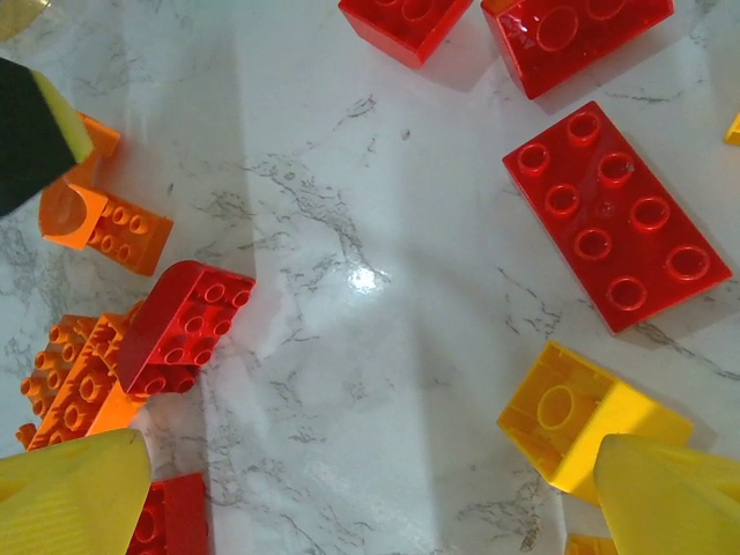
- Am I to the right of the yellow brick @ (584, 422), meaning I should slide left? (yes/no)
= no
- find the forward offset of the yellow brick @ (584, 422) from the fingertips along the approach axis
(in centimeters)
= 1.9
